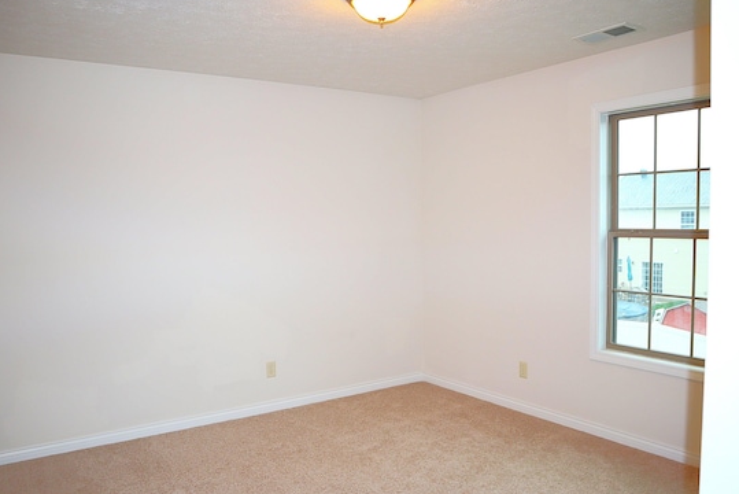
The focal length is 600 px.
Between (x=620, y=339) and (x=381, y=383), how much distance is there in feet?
6.80

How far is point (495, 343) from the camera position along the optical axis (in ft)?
15.7

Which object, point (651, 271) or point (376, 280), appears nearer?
point (651, 271)

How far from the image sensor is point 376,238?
5214mm

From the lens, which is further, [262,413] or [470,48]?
[262,413]

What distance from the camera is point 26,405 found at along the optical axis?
3770 millimetres

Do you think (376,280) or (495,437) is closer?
(495,437)

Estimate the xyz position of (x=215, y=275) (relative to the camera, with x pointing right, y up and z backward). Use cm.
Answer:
(-113, -21, -442)

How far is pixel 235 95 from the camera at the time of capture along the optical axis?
14.6 feet

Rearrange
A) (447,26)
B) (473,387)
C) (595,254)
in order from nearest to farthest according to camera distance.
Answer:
(447,26) < (595,254) < (473,387)

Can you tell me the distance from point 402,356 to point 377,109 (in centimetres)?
218

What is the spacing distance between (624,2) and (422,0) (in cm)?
99

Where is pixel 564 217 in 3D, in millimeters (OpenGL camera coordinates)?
(1366, 206, -4212)

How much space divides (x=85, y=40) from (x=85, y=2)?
665 millimetres

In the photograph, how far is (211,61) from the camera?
3.94m

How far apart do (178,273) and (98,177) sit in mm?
835

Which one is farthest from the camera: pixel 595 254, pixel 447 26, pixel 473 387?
pixel 473 387

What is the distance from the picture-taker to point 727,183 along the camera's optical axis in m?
1.07

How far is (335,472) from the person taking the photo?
3512 millimetres

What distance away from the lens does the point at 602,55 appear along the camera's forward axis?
3922 millimetres

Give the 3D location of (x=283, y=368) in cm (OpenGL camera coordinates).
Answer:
(-69, -96, -474)

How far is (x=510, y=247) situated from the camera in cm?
461

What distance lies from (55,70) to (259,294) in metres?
2.03
